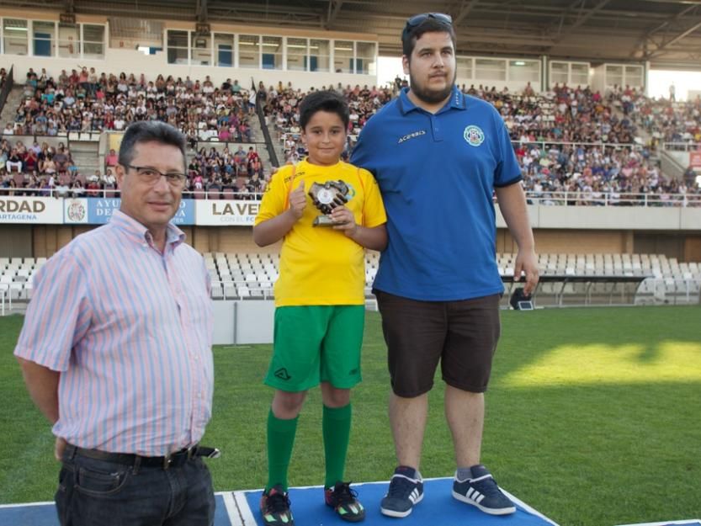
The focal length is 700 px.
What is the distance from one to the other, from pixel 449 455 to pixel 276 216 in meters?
2.80

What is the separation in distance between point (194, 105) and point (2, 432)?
24.0 m

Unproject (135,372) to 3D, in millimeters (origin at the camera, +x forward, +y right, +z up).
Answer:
(2059, -633, -323)

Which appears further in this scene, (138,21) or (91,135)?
(138,21)

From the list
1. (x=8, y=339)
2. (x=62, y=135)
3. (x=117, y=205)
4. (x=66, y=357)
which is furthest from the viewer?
(x=62, y=135)

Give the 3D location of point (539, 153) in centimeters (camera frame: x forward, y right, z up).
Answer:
(3021, 802, 464)

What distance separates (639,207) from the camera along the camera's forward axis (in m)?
27.5

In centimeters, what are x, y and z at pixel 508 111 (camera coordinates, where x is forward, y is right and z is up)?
(3306, 735, 704)

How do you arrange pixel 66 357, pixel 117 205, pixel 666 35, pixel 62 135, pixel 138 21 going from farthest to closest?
1. pixel 666 35
2. pixel 138 21
3. pixel 62 135
4. pixel 117 205
5. pixel 66 357

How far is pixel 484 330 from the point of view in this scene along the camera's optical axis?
331cm

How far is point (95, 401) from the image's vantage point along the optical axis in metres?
2.05

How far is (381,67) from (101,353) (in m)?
35.1

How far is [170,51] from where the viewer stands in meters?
30.9

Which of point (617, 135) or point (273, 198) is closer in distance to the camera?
point (273, 198)

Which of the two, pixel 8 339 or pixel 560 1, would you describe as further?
pixel 560 1

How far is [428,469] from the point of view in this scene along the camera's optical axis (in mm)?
4803

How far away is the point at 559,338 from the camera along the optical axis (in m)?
12.6

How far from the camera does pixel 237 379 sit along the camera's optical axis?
826 centimetres

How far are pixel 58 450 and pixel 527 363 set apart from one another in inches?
326

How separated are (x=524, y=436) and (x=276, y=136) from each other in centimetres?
2372

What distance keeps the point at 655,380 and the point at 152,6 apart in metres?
28.6

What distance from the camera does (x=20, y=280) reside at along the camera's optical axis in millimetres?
19635

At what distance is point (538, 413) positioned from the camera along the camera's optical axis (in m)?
6.55
